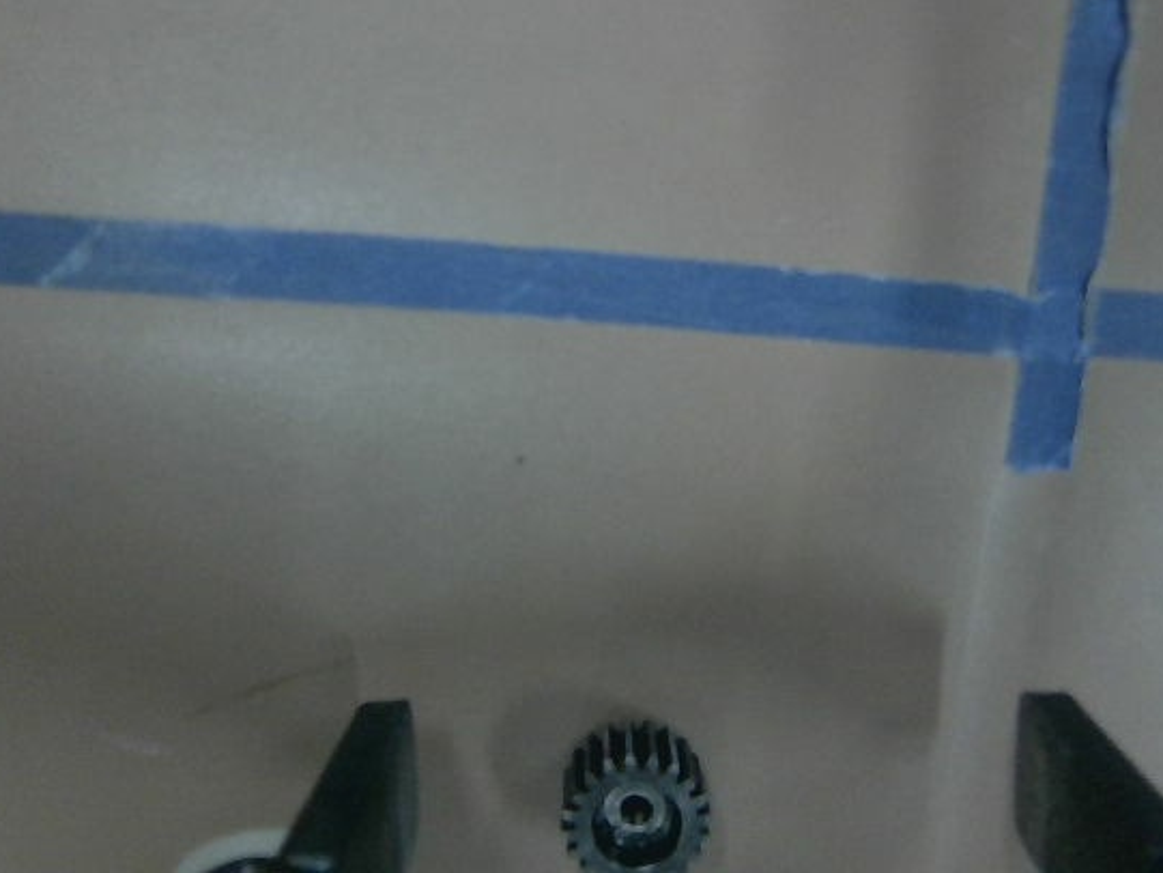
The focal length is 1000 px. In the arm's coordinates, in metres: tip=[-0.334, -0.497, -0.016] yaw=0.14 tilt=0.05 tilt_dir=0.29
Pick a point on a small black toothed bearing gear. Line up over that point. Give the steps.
Small black toothed bearing gear: at (637, 807)
Going straight down, the gripper lands at: (708, 718)
Gap right in the image ≈ -0.012 m
Gap up in the image ≈ -0.007 m
Image right, in the arm's axes = (cos(yaw), sin(yaw)) = (cos(0.14), sin(0.14)) = (0.990, 0.140)
Image up, in the arm's axes = (-sin(yaw), cos(yaw)) = (-0.140, 0.990)
Move = gap right × image right + gap up × image up = -0.012 × (0.990, 0.140) + (-0.007) × (-0.140, 0.990) = (-0.011, -0.009) m
Goal = tip + move = (-0.334, -0.497) + (-0.011, -0.009) = (-0.345, -0.506) m
Distance to move = √((-0.011)² + (-0.009)²) = 0.014 m
Lined up already (within 0.02 m)? 0.014 < 0.02, so yes
